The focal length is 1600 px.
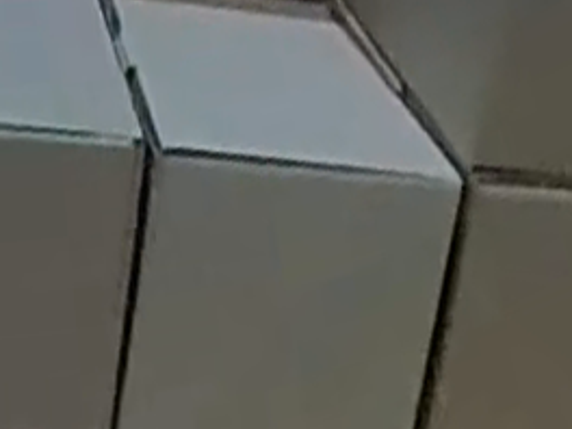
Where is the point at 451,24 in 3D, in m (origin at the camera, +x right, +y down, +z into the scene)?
(0.054, -0.062, 0.520)

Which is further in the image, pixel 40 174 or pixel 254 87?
pixel 254 87

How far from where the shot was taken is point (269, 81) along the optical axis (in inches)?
25.24

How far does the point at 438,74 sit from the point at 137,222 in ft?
0.406

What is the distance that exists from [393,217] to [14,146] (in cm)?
11.3

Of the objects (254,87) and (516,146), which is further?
(254,87)

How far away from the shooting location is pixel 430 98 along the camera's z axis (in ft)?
1.770

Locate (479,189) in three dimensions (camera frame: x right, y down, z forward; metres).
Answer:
(0.057, -0.007, 0.467)

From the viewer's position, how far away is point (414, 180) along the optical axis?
466 millimetres

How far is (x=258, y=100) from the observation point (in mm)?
653

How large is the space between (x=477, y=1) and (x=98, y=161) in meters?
0.138

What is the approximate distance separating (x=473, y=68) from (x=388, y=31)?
0.292 ft

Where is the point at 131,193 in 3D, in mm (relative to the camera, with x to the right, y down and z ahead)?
(-44, -6, 457)

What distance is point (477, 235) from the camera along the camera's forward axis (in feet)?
1.536

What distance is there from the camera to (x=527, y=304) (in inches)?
18.76

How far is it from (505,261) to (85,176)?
0.125 metres

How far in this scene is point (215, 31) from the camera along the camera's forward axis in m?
0.617

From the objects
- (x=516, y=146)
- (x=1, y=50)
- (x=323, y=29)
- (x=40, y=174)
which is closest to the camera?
(x=40, y=174)

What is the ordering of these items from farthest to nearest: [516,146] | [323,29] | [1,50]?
1. [1,50]
2. [323,29]
3. [516,146]

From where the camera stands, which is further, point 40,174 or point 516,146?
point 516,146

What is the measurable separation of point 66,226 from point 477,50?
14.2cm

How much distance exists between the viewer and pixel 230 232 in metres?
0.464

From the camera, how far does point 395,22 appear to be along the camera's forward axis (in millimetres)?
581
